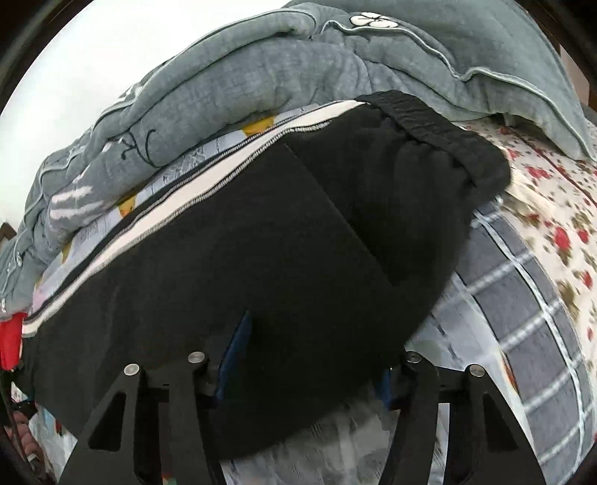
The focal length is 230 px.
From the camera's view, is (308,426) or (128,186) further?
(128,186)

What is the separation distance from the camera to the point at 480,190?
4.23 inches

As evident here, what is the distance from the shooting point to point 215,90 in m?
0.21

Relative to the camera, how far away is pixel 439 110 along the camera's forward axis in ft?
0.67

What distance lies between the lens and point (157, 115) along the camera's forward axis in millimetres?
212

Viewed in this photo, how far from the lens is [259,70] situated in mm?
200

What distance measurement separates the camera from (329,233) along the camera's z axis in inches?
4.92

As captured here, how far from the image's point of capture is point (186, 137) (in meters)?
0.25

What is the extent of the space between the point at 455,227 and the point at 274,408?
0.441 feet

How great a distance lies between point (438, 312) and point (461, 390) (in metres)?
0.05

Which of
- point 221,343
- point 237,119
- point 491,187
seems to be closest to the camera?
point 221,343

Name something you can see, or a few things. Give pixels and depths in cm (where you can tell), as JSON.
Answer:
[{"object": "elastic waistband", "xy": [428, 115]}, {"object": "pants", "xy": [298, 238], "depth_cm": 12.9}]

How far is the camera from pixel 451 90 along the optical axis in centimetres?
18.1

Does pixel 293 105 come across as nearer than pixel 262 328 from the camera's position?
No

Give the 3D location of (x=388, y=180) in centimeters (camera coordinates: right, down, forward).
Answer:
(5.1, -4.3, 12.4)

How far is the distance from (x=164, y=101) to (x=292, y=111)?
0.17m

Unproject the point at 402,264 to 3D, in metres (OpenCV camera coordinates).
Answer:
(0.052, 0.006, 0.112)

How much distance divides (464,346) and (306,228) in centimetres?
10.5
